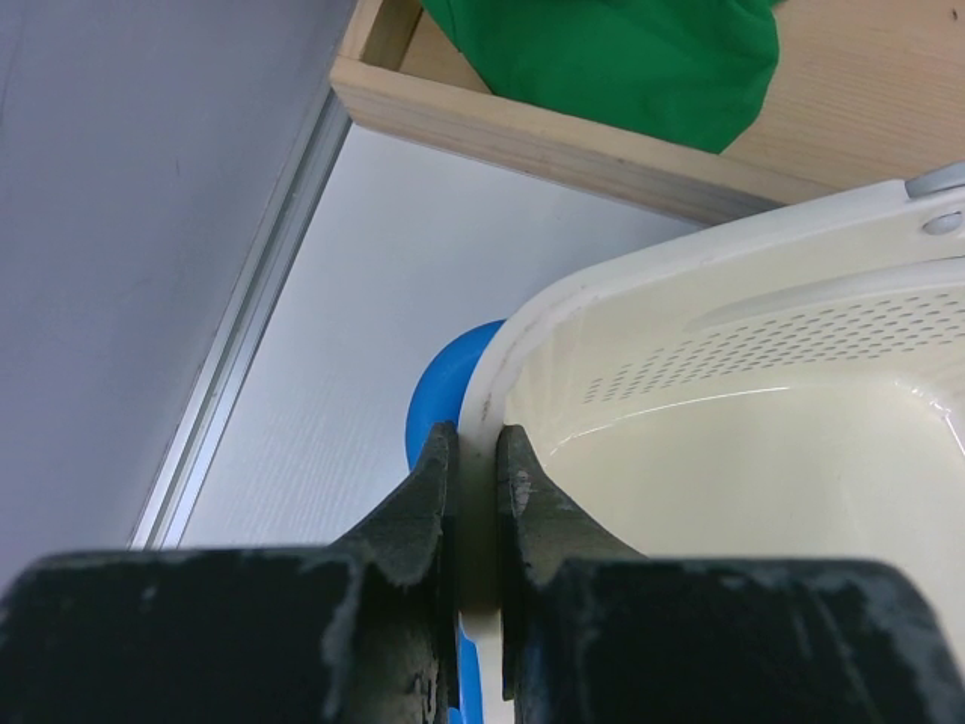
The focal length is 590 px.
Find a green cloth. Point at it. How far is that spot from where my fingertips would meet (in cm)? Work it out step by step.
Where the fingertips would meet: pixel (482, 436), depth ≈ 14.9 cm
Green cloth: pixel (679, 71), depth ≈ 34.4 cm
Forward = object depth - fingertip depth = 34.4 - 14.9 = 19.5 cm
Right of the fingertips ≈ 11.3 cm
Down from the fingertips ≈ -18.9 cm
Total distance = √(forward² + right² + down²) = √(19.5² + 11.3² + (-18.9)²) = 29.4 cm
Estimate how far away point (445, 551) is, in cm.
8.2
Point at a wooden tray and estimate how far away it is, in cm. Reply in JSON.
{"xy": [866, 98], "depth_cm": 34.3}
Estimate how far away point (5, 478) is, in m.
0.293
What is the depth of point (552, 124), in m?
0.309
